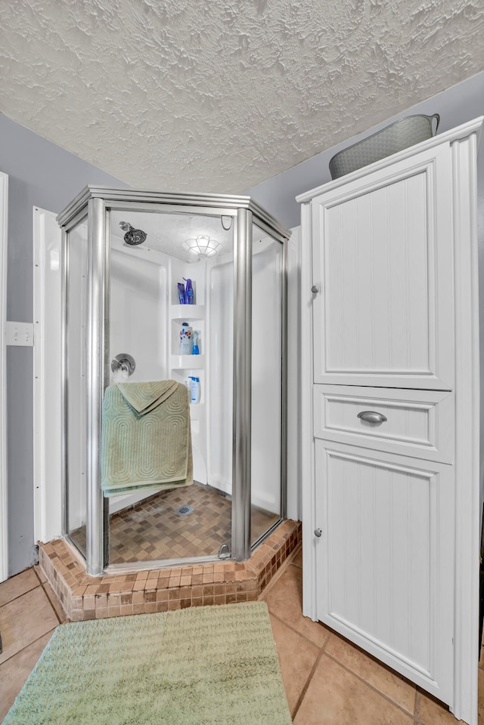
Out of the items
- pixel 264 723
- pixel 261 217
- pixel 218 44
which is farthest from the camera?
pixel 261 217

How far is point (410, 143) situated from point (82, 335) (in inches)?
56.2

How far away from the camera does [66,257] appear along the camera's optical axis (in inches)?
55.7

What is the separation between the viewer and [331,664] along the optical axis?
94 cm

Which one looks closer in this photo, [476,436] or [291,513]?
[476,436]

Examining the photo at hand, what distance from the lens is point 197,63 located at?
102 cm

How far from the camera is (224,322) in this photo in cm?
141

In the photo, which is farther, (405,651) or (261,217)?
(261,217)

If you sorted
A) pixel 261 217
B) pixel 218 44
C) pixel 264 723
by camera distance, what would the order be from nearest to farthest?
pixel 264 723 < pixel 218 44 < pixel 261 217

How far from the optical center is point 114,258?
1229 mm

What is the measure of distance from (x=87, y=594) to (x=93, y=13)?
6.41 feet

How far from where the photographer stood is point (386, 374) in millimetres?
906

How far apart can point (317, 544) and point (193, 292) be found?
1316mm

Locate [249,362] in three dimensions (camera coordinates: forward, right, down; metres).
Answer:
(1.27, 0.03, 0.00)

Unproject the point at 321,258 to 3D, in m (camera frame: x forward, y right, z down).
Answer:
(1.06, 0.29, -0.38)

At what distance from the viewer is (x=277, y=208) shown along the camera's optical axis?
1656mm

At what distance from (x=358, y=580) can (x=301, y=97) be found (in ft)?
6.01

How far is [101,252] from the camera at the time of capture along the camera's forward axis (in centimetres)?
116

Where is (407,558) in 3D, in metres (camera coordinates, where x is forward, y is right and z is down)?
(0.87, 0.50, 0.60)

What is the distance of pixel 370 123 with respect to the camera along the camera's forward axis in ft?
4.26

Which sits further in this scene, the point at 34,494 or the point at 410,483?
the point at 34,494

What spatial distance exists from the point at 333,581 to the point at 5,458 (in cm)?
144

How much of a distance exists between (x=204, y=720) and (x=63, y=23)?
2.09 metres
